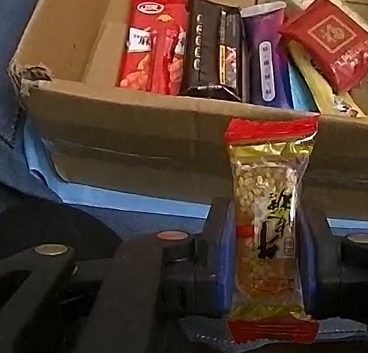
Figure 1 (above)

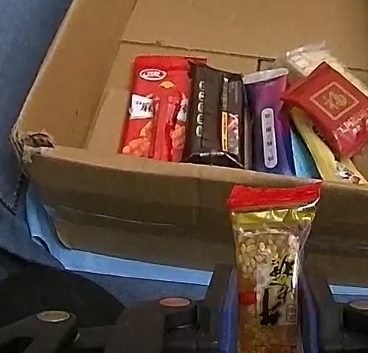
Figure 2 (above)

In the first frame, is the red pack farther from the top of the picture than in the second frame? No.
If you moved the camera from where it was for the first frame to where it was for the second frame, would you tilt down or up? Up.
